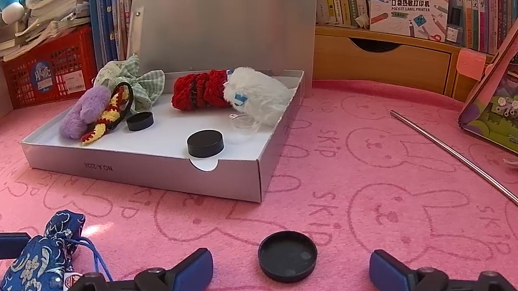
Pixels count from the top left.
Prompt: If a cord tied at the lens exactly reached the upturned black lid located at (287, 256), would it be too short for the thin metal rod located at (474, 169)?
Response: yes

Prompt: If the open grey box located at (140, 171) were nudged toward the picture's centre line, which way would it travel, right or left?
Response: right

Prompt: Which half of the frame is the better place to drop a tool that must not touch the thin metal rod located at (474, 169), right or left?
Response: left

Prompt: Suppose a depth sensor's output is colored so far things are bright and near things are dark. Which of the thin metal rod located at (474, 169) or the upturned black lid located at (287, 256) shows up darker?
Response: the upturned black lid

Prompt: Compared with the thin metal rod located at (474, 169), does the upturned black lid located at (287, 256) have more room between it and the photo's bottom edge?
Response: no

Prompt: If the upturned black lid located at (287, 256) tows the thin metal rod located at (474, 169) behind it, which way is the pair heading in the image, left or right?
Response: left

